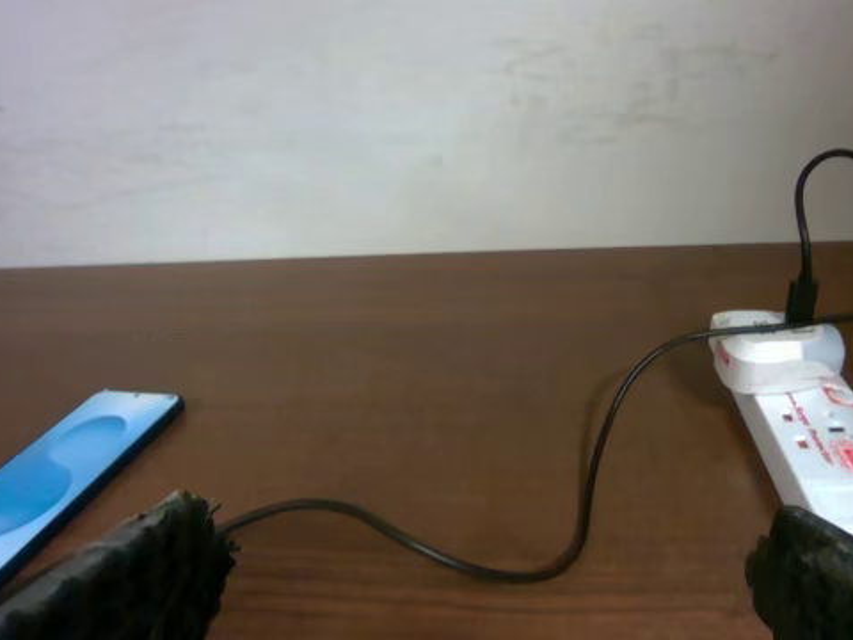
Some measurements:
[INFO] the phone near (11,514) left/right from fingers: Left 269 mm
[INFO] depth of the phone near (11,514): 317 mm
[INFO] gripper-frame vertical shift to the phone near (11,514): Down 160 mm
